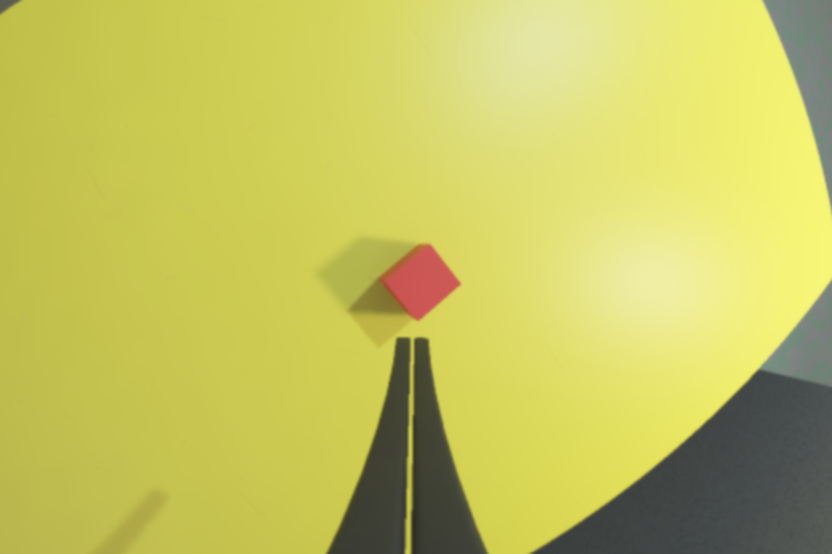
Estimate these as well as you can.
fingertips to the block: 0.143m
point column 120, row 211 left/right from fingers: left by 0.195m
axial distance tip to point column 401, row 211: 0.177m
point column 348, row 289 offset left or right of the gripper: left by 0.043m
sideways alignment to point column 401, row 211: left by 0.009m
